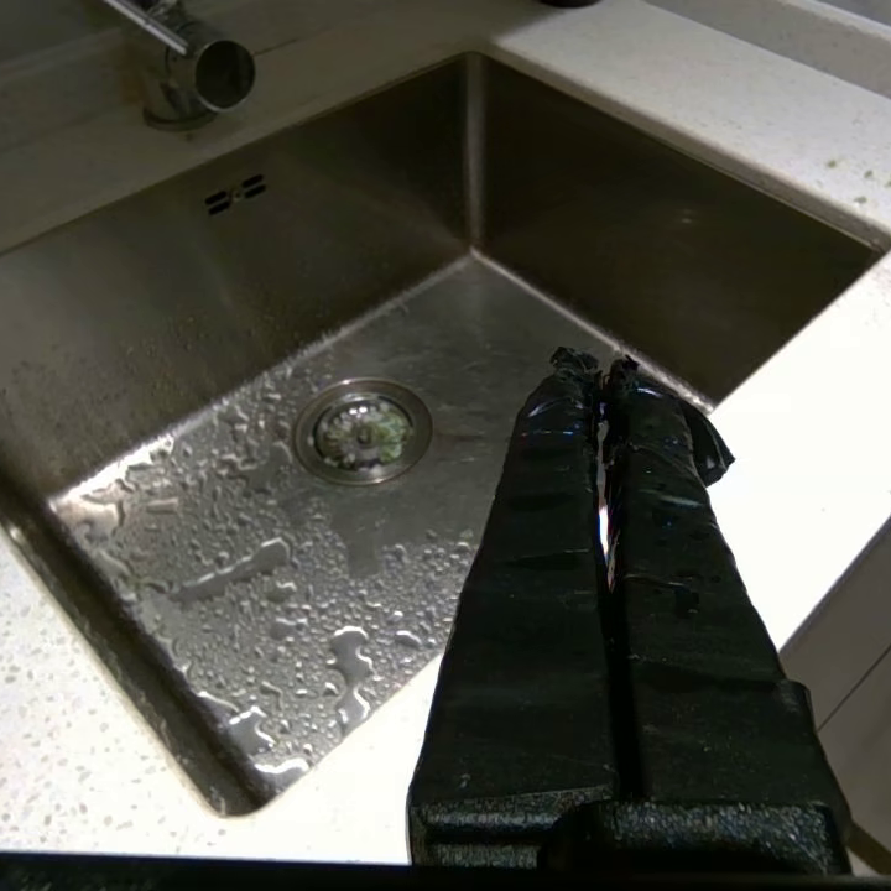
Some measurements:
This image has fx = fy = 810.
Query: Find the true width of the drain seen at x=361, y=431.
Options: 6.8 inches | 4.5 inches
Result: 4.5 inches
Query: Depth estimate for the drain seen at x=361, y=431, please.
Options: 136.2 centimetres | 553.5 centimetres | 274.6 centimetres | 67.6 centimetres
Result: 67.6 centimetres
